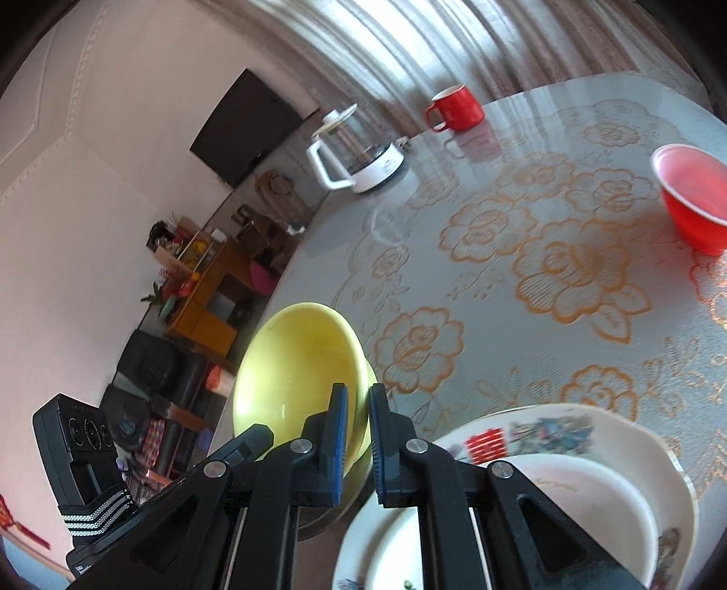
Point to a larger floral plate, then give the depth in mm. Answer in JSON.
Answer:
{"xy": [568, 426], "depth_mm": 92}

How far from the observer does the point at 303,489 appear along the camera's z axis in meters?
0.064

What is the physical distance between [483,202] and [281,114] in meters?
1.884

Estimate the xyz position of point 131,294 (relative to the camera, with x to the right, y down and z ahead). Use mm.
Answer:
(-2333, -245, 2226)

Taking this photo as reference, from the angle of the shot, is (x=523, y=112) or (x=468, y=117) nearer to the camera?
(x=523, y=112)

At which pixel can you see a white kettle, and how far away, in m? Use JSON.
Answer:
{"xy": [359, 156], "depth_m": 0.475}

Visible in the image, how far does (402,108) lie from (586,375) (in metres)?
1.723

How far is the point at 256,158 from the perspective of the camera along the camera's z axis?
6.040 feet

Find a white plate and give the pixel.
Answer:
[590,499]

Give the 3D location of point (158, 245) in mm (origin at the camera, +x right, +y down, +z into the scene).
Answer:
(-2105, -775, 2374)

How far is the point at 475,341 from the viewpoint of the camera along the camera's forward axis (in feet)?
0.654

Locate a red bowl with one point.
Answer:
(695,204)

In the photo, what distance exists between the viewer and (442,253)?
0.281m

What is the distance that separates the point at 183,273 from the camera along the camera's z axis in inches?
100.00

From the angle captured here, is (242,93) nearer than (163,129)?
Yes

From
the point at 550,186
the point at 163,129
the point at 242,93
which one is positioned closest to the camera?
the point at 550,186

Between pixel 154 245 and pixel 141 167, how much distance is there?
0.930 metres

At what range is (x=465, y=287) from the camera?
23.4 cm

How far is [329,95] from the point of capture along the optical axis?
4.298 ft

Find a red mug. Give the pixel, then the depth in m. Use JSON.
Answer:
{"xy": [456, 108], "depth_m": 0.393}

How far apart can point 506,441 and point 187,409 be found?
8.454 feet

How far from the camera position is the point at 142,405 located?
1958mm
